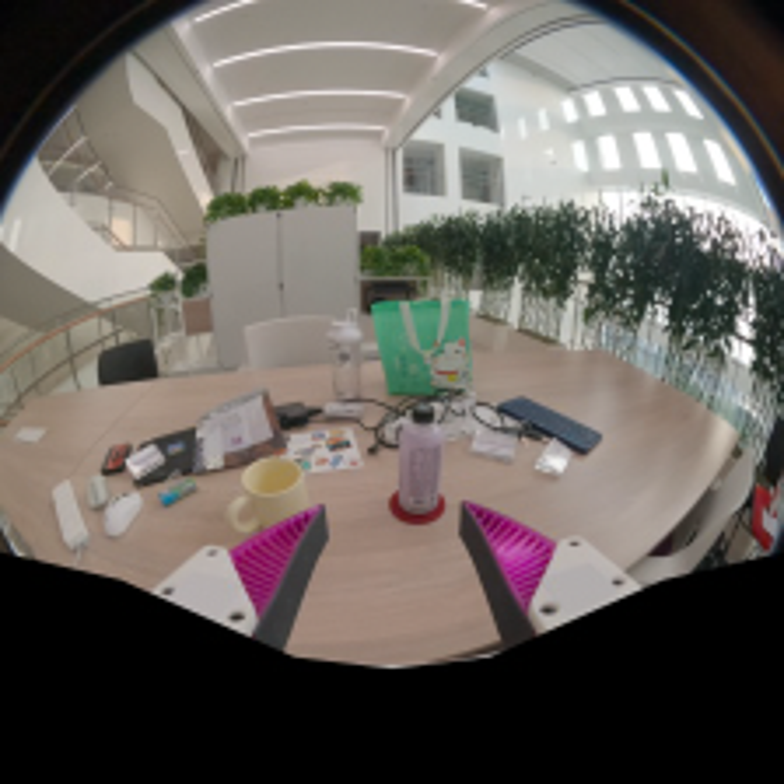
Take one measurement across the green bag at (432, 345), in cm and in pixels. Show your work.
Physical span ~ 24.1 cm
Opposite edges: (378, 349), (468, 344)
Span in the image = sqrt((468 - 378)**2 + (349 - 344)**2) = 90 px
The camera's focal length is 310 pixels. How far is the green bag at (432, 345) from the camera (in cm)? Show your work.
Depth = focal length * physical span / span in the image = 310 * 24.1 / 90 = 83.0 cm
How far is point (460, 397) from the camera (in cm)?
81.6
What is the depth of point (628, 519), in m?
0.367
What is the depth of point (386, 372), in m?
0.839
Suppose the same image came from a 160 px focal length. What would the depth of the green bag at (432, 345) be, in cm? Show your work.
Depth = focal length * physical span / span in the image = 160 * 24.1 / 90 = 42.8 cm
